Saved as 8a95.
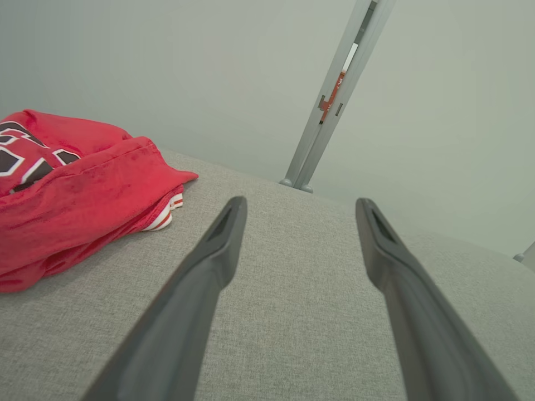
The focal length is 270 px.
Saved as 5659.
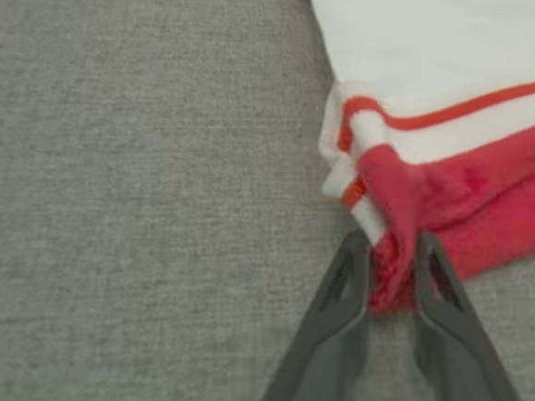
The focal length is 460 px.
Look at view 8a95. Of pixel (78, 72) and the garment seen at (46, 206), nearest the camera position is the garment seen at (46, 206).
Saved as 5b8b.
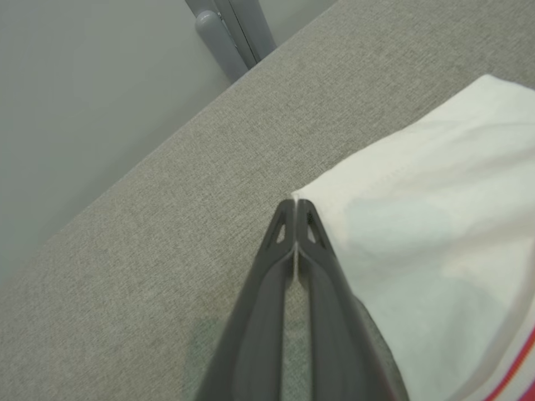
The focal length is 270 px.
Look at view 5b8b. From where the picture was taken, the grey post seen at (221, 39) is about 43 centimeters away.
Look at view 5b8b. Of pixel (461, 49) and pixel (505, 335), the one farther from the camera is pixel (461, 49).
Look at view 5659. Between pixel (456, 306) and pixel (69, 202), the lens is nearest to pixel (456, 306).
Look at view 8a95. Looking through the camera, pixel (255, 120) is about 73 centimeters away.
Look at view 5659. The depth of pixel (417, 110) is 12 centimeters.
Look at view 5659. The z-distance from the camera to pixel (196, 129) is 13 centimeters.
